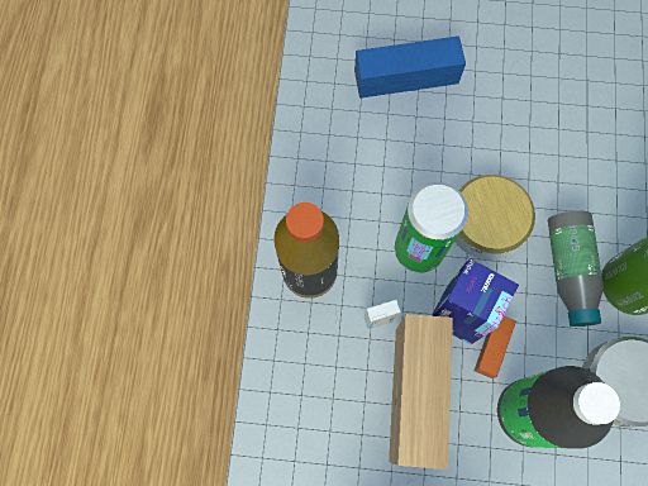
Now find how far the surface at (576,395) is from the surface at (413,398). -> Approx. 14.0 cm
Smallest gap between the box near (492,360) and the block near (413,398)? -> Approx. 3.8 cm
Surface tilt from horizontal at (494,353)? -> Approx. 0 deg
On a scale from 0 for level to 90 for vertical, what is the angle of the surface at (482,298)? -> Approx. 0 deg
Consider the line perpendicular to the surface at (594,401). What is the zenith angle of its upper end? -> Approx. 0 deg
